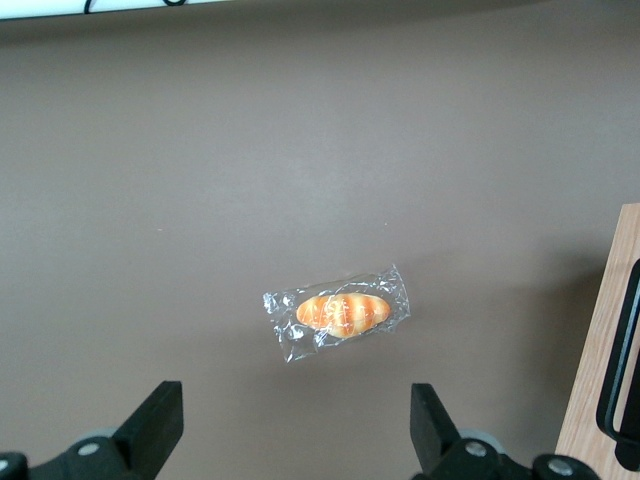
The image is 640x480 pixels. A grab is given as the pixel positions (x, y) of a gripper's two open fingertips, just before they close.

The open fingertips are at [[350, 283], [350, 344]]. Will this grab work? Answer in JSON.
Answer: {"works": true}

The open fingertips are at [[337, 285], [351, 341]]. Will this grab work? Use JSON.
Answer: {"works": true}

